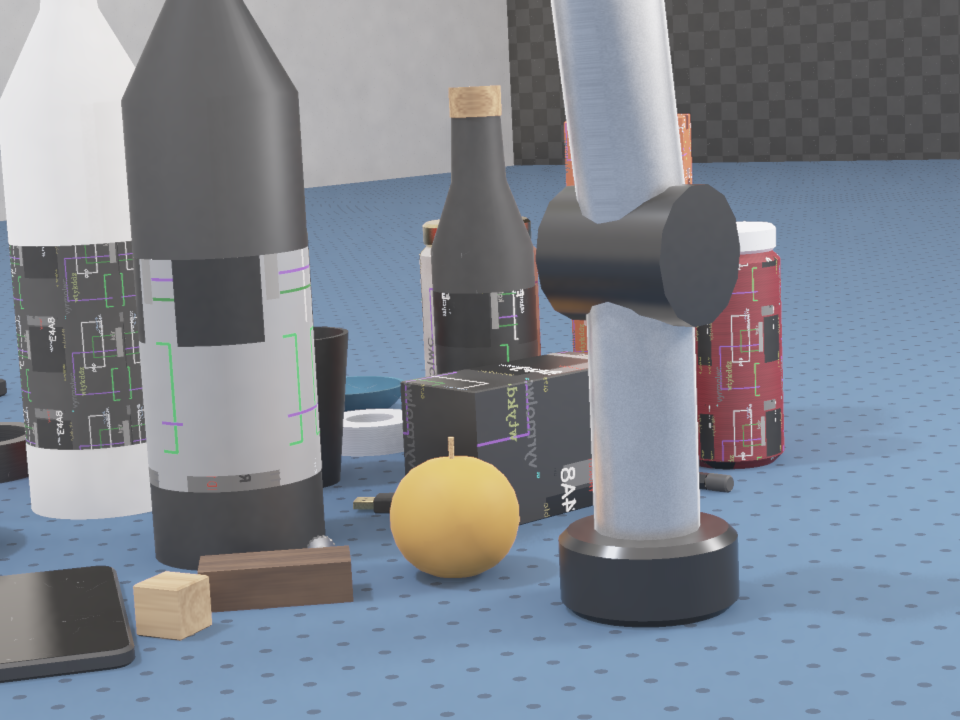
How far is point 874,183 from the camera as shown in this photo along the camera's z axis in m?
3.619

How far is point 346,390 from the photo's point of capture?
4.393 ft

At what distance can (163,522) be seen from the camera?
2.979 ft

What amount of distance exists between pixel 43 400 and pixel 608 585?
39.7cm

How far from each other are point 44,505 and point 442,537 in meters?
0.303

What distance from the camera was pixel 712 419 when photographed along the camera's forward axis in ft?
3.490

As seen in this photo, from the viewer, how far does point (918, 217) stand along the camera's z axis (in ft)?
9.079

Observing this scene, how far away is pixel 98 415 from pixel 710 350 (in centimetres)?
35.3

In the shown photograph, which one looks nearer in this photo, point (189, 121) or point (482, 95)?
point (189, 121)

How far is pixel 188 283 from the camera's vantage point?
87.5cm

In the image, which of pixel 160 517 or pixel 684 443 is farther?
pixel 160 517

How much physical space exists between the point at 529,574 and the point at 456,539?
0.049 meters

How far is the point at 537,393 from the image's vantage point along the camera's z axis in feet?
3.147

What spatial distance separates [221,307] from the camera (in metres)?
0.876

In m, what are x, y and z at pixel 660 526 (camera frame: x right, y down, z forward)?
(0.078, 0.072, 0.777)

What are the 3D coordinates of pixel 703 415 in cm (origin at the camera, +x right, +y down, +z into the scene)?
(13.2, 3.3, 106.7)

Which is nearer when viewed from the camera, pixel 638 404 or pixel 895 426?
pixel 638 404
